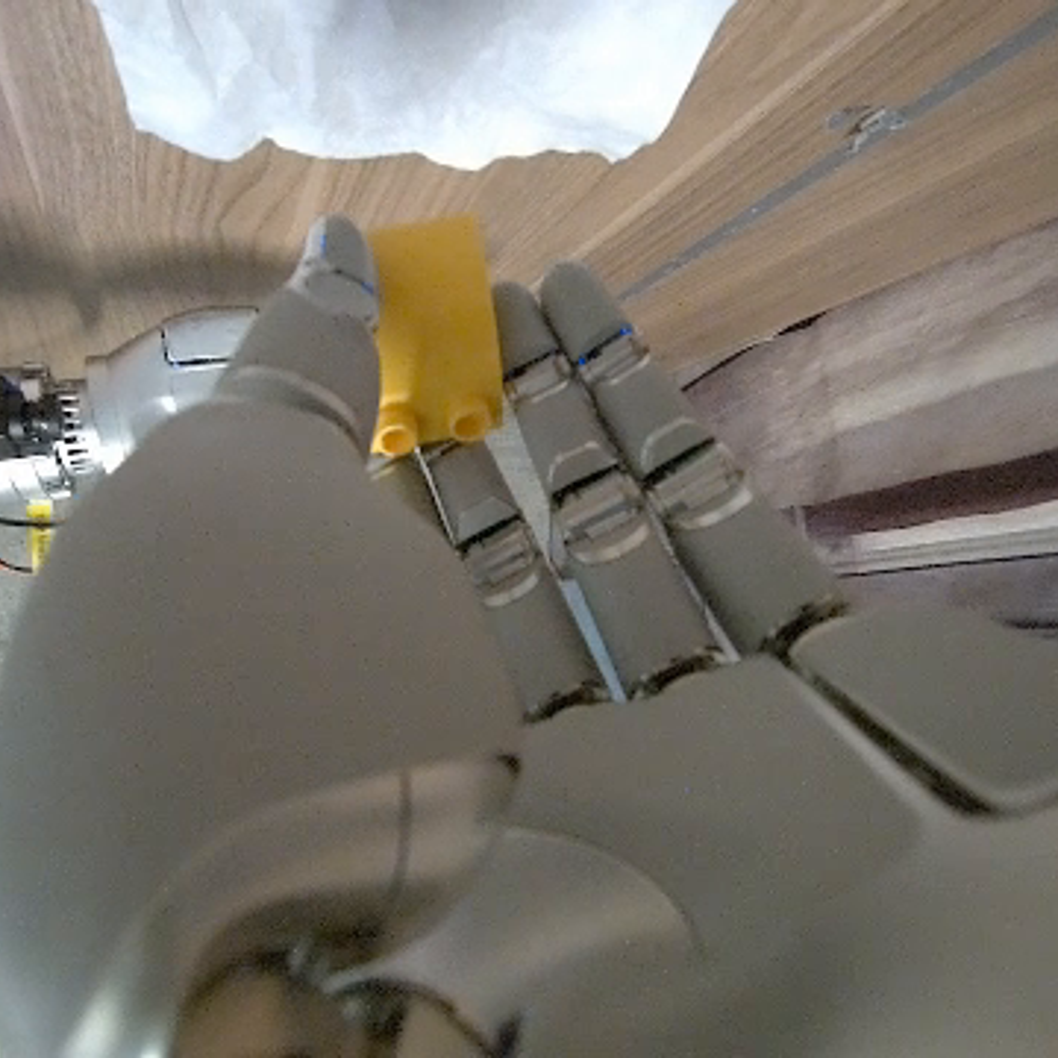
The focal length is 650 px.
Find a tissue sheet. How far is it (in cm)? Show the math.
Pixel: (418, 72)
Edges: (121, 85), (689, 85)
Apparent span = 689 - 121 = 568 px
Actual span ≈ 19.4 cm
Depth = focal length × actual span / apparent span = 650 × 19.4 / 568 = 22.2 cm
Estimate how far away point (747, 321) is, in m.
0.607
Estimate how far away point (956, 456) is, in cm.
53.3
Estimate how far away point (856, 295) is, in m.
0.580
